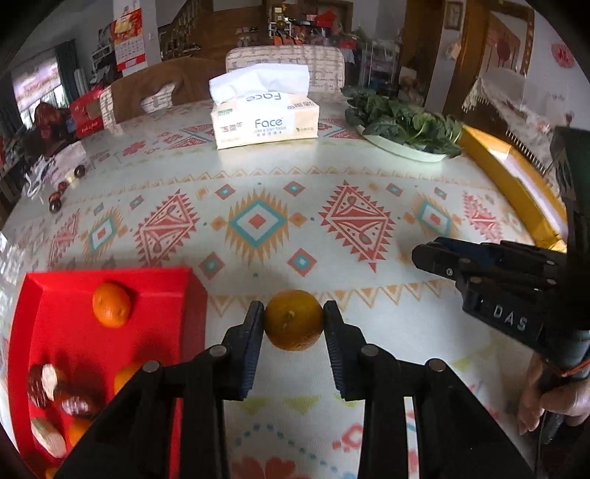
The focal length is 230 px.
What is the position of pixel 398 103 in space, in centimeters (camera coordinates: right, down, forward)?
(15.6, -21.7, 26.1)

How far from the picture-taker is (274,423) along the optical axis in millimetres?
105

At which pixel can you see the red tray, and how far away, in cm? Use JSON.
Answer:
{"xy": [110, 279], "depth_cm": 12.6}

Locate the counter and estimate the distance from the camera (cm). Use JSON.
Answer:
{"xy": [257, 177], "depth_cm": 23.5}

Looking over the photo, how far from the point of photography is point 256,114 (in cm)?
24.0

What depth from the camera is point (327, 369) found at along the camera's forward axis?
12.6 cm

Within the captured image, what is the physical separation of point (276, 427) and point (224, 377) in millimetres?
70

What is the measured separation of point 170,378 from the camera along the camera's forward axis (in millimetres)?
65

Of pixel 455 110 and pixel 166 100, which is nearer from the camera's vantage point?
pixel 166 100

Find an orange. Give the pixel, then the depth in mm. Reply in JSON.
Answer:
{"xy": [294, 320], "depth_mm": 105}

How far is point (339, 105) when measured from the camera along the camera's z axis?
1.308ft

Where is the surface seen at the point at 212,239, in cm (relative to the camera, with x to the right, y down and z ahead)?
(-6.9, -0.8, 18.3)

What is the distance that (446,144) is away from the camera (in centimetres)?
24.1

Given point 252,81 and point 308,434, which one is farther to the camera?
point 252,81

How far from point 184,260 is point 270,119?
0.20 m

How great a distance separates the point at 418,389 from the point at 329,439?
76 mm

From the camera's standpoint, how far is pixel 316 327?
108 mm

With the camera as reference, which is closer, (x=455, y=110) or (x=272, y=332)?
(x=272, y=332)

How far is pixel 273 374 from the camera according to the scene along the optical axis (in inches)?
4.85

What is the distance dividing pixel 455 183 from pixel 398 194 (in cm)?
12.3
